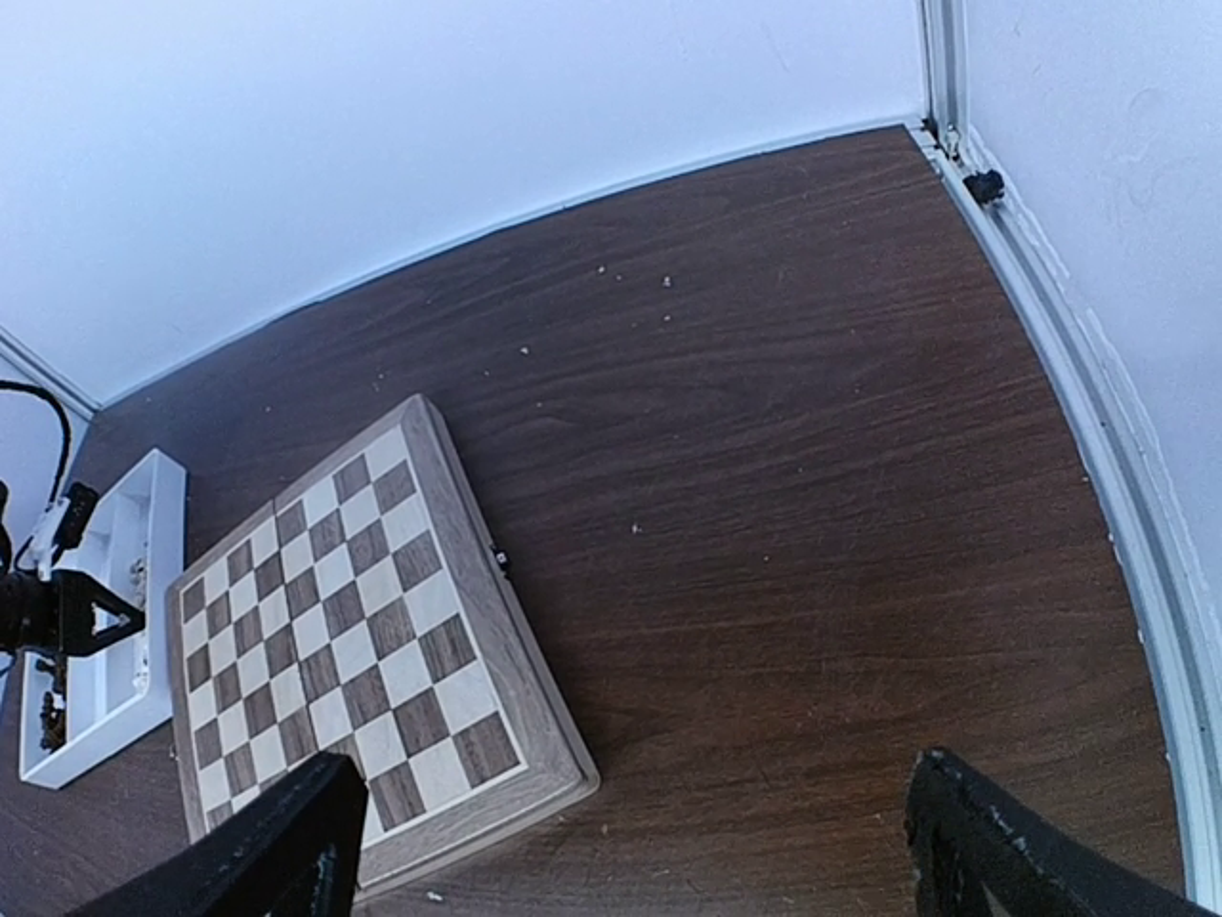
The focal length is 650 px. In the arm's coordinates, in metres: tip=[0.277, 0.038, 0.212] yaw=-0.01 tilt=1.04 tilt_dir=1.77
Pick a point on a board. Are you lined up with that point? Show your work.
Board: at (354, 621)
Spot straight below the gripper: (784, 818)
Offset right in the picture: about -0.234 m
Offset up in the picture: about 0.111 m
Picture right, in the arm's axes = (cos(yaw), sin(yaw)) = (cos(-0.01), sin(-0.01)) = (1.000, -0.010)
Picture up, in the arm's axes = (-sin(yaw), cos(yaw)) = (0.010, 1.000)
Move = offset right * picture right + offset up * picture up = -0.234 * (1.000, -0.010) + 0.111 * (0.010, 1.000) = (-0.233, 0.113) m
Target = tip + move = (0.277, 0.038) + (-0.233, 0.113) = (0.044, 0.151) m
Distance to move = sqrt((-0.233)^2 + 0.113^2) = 0.259 m
Lined up (within 0.02 m)? 0.259 >= 0.02, so no
